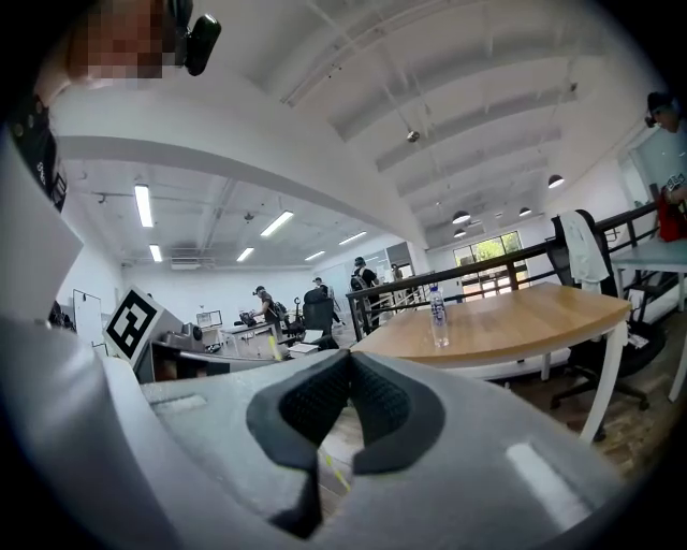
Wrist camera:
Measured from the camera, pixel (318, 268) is 657.1 centimetres away.
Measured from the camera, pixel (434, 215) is 611.0 centimetres away.
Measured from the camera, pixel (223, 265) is 514.1 centimetres away.
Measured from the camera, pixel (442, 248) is 634.7 centimetres away.
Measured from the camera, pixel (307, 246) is 642.8 centimetres away.
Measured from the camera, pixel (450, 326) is 72.3 centimetres away.
